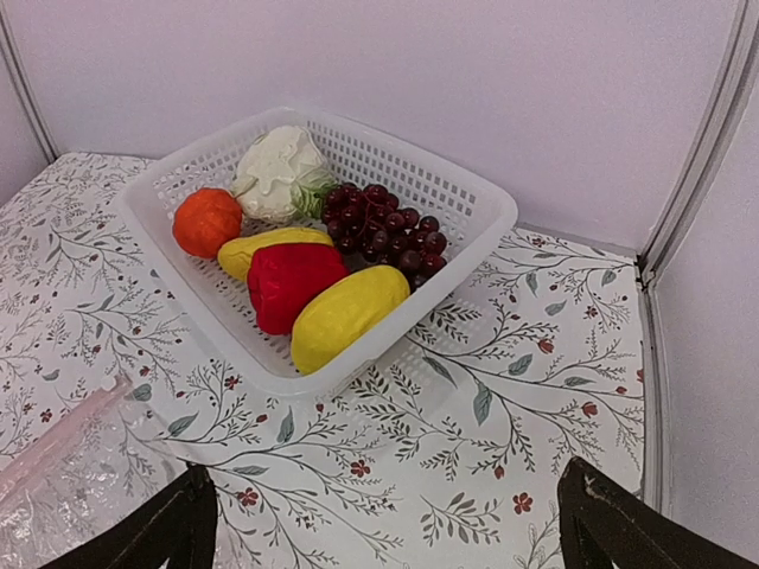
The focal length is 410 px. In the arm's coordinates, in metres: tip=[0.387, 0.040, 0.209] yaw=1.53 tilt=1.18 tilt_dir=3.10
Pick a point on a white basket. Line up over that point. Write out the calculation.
White basket: pixel (476, 212)
Where the gripper would land: (388, 550)
Offset right in the image ≈ 0.088 m
Offset up in the image ≈ 0.265 m
Image right, in the arm's axes = (cos(yaw), sin(yaw)) = (cos(1.53), sin(1.53)) = (0.041, 0.999)
Image up, in the arm's axes = (-sin(yaw), cos(yaw)) = (-0.999, 0.041)
Move = offset right · image right + offset up · image up = 0.088 · (0.041, 0.999) + 0.265 · (-0.999, 0.041) = (-0.261, 0.099) m
Target = tip + move = (0.387, 0.040) + (-0.261, 0.099) = (0.126, 0.139) m
Distance to move = √((-0.261)² + 0.099²) = 0.279 m
Lined up before the move (within 0.02 m)? 0.279 ≥ 0.02, so no
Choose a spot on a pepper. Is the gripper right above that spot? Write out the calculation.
Pepper: pixel (288, 273)
Where the gripper would land: (388, 550)
Offset right in the image ≈ -0.076 m
Offset up in the image ≈ 0.206 m
Image right, in the arm's axes = (cos(yaw), sin(yaw)) = (cos(1.53), sin(1.53)) = (0.041, 0.999)
Image up, in the arm's axes = (-sin(yaw), cos(yaw)) = (-0.999, 0.041)
Move = offset right · image right + offset up · image up = -0.076 · (0.041, 0.999) + 0.206 · (-0.999, 0.041) = (-0.209, -0.067) m
Target = tip + move = (0.387, 0.040) + (-0.209, -0.067) = (0.178, -0.027) m
Distance to move = √((-0.209)² + (-0.067)²) = 0.219 m
Lined up (within 0.02 m)? 0.219 ≥ 0.02, so no
